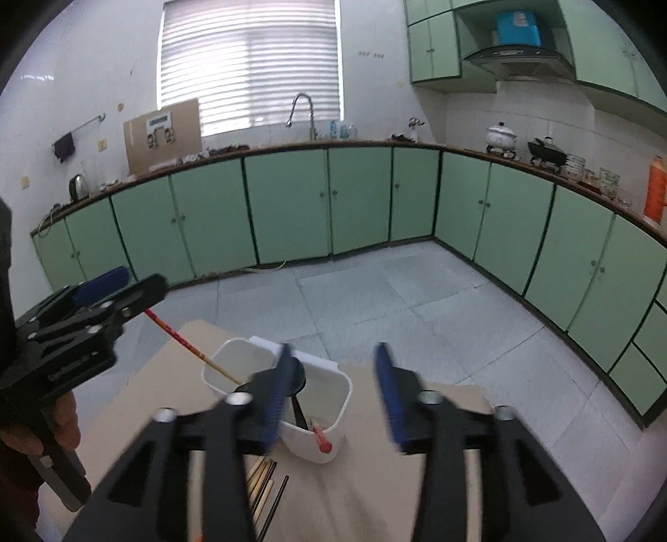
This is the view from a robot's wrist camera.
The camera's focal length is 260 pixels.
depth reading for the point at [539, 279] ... 1087mm
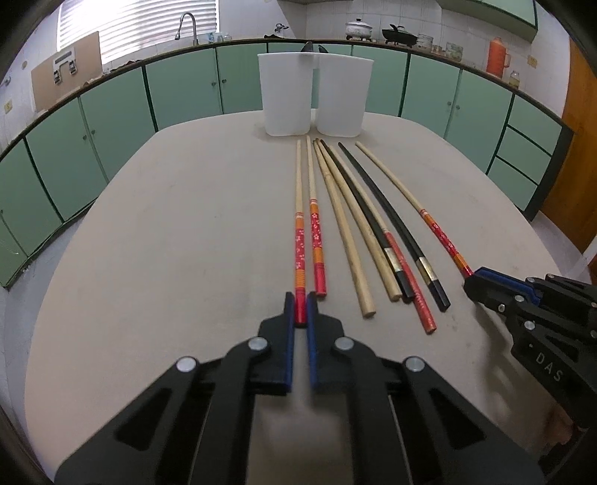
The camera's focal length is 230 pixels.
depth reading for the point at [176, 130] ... 357mm
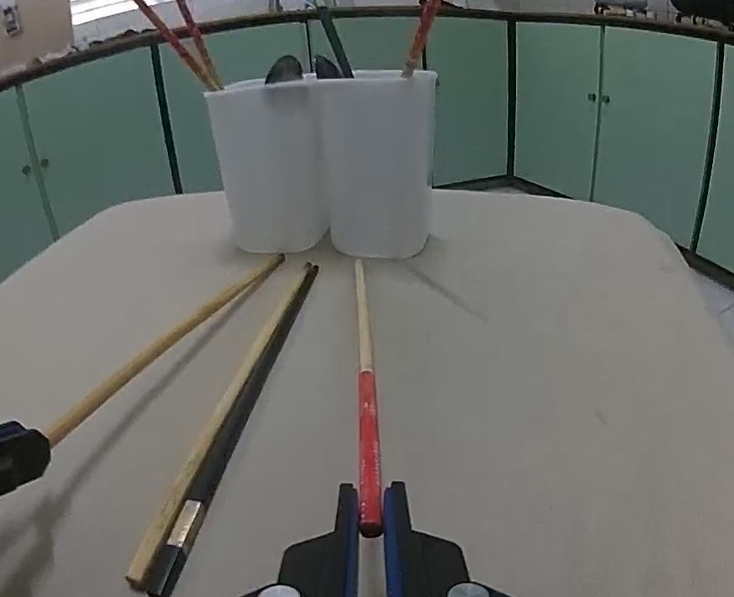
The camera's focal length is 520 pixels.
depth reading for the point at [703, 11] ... 1263mm
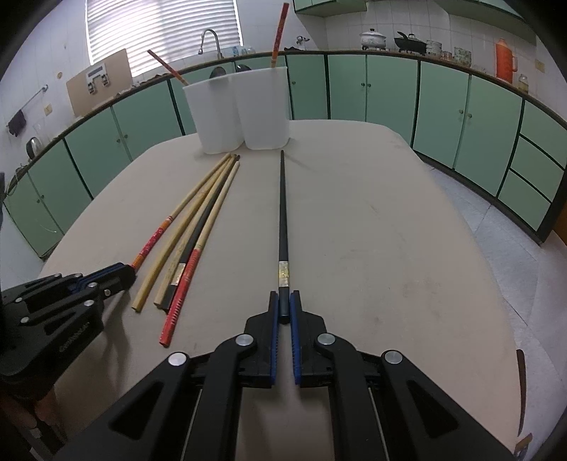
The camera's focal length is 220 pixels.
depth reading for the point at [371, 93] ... 1340mm
